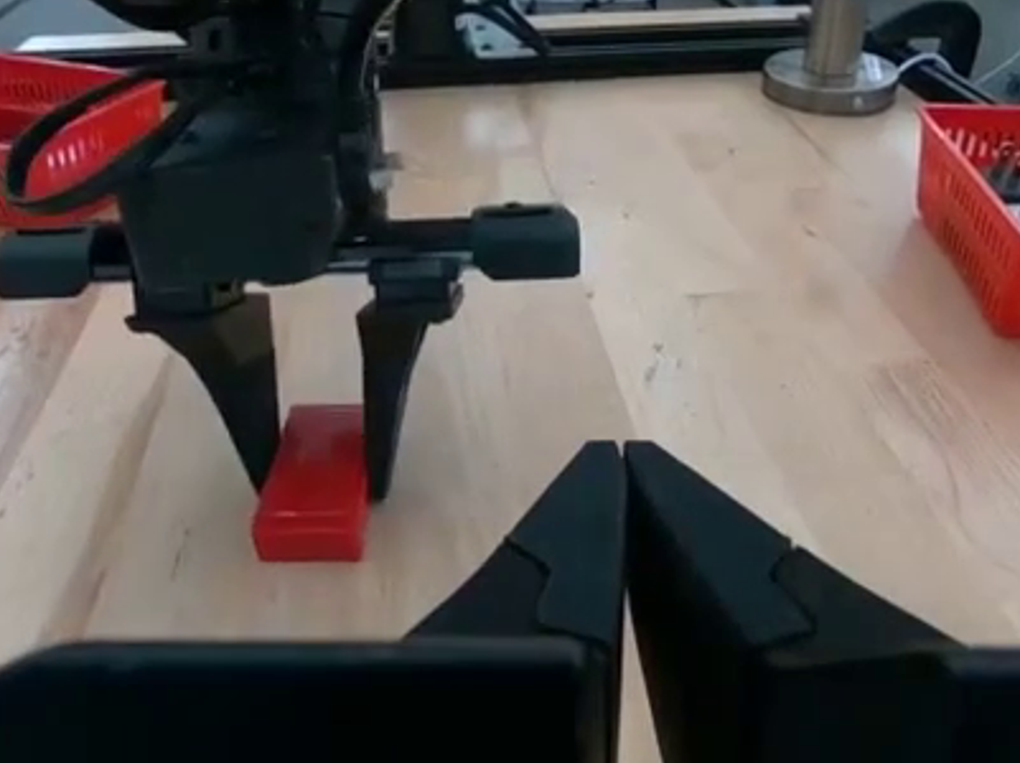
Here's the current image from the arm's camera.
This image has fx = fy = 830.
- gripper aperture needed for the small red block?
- 0.03 m
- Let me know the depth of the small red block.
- Close to 0.28 m.
